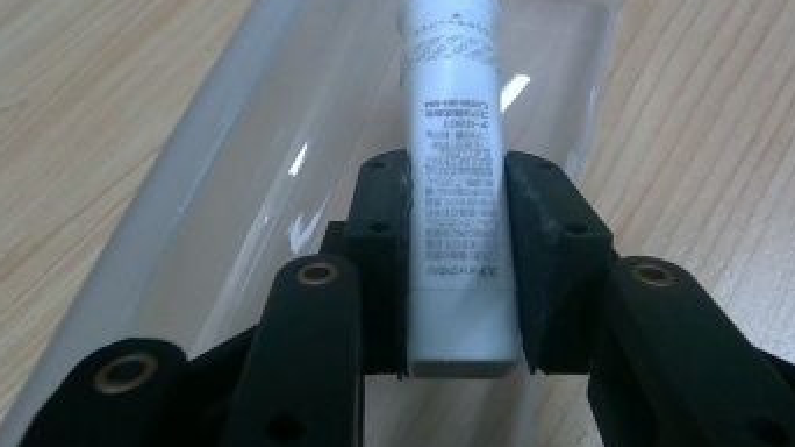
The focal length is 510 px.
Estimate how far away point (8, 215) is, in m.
0.167
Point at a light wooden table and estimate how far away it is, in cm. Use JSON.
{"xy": [56, 75], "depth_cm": 19.5}
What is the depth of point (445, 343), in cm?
8.4
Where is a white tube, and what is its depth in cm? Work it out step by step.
Location: (452, 168)
Edges: (411, 177), (502, 176)
Size in the image = √((502 - 411)² + (177 - 176)²) = 91 px
Actual size ≈ 1.7 cm
Depth = focal length · actual size / size in the image = 510 · 1.7 / 91 = 9.5 cm
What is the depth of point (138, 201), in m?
0.162
